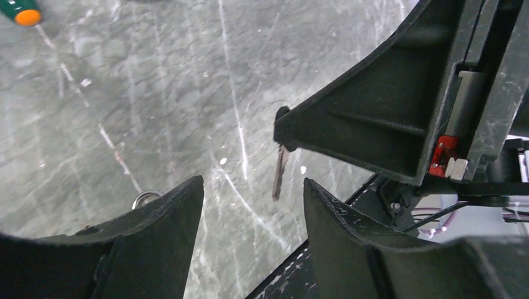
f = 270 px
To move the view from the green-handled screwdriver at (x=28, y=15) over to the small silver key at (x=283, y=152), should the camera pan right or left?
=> right
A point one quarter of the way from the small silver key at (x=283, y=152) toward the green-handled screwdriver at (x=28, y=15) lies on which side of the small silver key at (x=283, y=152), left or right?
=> left
